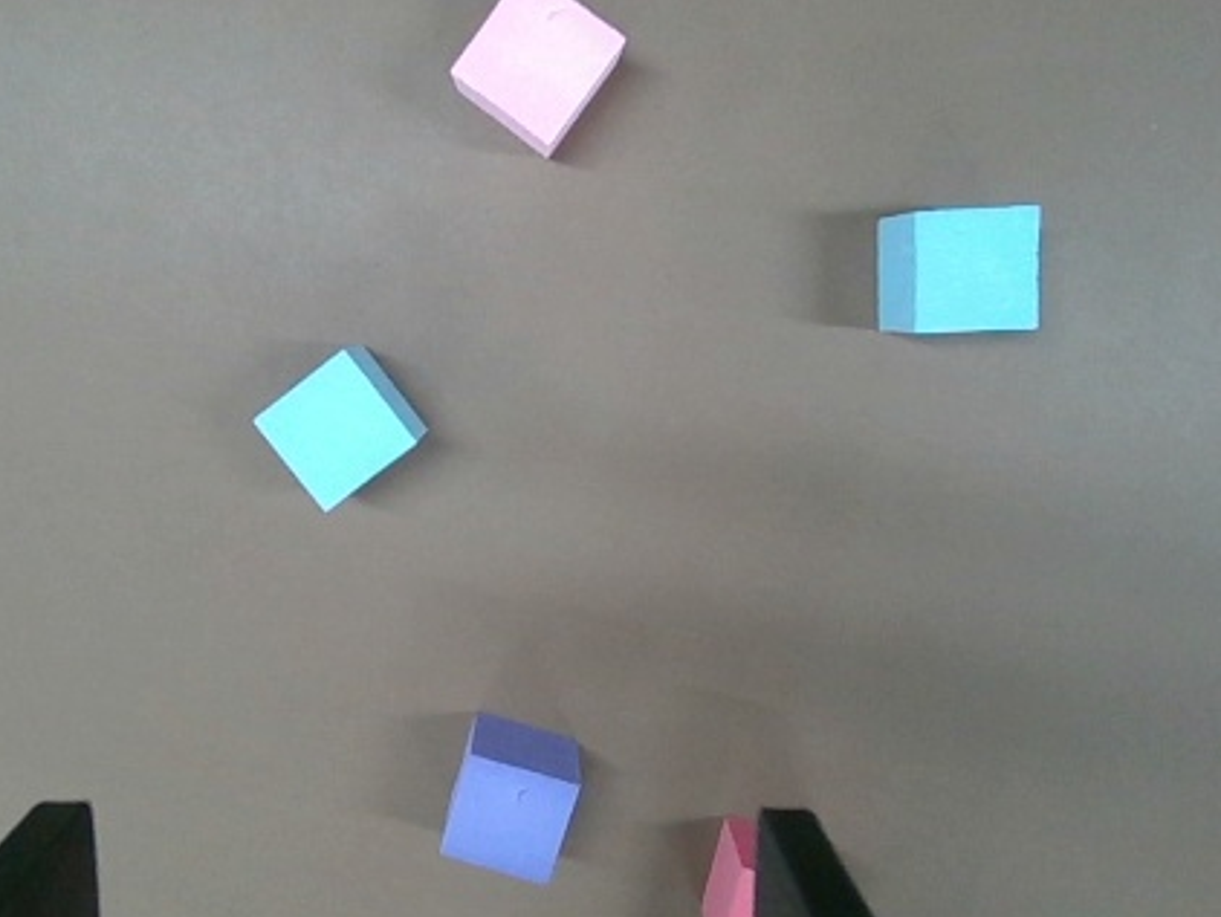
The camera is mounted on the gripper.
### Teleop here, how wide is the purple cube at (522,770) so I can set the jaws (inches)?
2.4

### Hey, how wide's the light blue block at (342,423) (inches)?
2.6

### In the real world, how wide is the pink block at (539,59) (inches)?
2.4

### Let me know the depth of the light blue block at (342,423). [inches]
22.2

